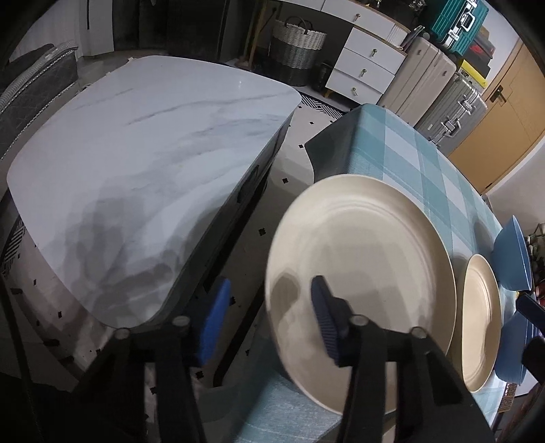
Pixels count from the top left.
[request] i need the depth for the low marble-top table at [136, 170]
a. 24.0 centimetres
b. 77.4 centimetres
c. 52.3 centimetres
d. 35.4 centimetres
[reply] a.
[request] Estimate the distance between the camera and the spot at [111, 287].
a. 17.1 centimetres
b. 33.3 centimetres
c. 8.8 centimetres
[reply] a.
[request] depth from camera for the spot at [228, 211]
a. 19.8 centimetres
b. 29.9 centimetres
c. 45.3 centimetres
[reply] b.
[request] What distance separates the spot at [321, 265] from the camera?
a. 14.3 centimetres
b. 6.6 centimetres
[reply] a.
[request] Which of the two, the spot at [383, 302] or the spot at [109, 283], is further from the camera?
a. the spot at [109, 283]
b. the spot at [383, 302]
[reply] a.
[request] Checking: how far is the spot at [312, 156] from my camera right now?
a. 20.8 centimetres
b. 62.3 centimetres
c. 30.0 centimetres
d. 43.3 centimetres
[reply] d.
